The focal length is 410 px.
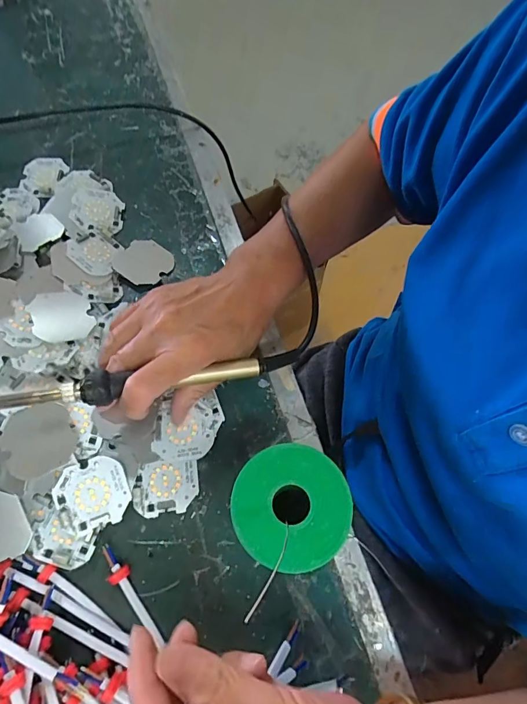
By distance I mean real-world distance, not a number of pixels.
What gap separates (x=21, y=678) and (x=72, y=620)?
4.0cm

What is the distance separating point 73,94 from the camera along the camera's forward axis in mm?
467

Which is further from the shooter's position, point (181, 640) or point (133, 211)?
point (133, 211)

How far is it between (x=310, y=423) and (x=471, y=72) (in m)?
0.249

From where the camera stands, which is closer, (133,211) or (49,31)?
(133,211)

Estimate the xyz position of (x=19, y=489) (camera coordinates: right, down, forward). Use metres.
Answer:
(-0.166, 0.093, 0.280)

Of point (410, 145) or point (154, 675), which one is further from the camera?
point (410, 145)

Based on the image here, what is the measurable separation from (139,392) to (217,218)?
0.221 m

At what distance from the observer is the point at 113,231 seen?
388mm

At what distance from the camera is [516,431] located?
0.219 m

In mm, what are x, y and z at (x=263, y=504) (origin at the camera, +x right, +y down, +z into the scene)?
(0, 87, 235)

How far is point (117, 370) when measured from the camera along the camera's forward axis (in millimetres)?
272

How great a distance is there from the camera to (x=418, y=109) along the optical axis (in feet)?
0.952

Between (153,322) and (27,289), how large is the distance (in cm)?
13.9

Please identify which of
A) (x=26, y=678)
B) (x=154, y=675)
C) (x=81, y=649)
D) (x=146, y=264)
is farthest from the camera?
(x=146, y=264)

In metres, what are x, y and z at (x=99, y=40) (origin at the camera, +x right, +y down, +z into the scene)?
(-0.200, -0.379, 0.500)

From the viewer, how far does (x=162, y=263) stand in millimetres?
377

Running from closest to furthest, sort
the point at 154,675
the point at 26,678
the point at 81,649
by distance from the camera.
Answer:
the point at 154,675 < the point at 26,678 < the point at 81,649

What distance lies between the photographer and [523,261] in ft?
0.693

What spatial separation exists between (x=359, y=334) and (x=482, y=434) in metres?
0.275

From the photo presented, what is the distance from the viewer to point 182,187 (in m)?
0.415

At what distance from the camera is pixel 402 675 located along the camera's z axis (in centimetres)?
26.0

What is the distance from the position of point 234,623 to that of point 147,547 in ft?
0.253
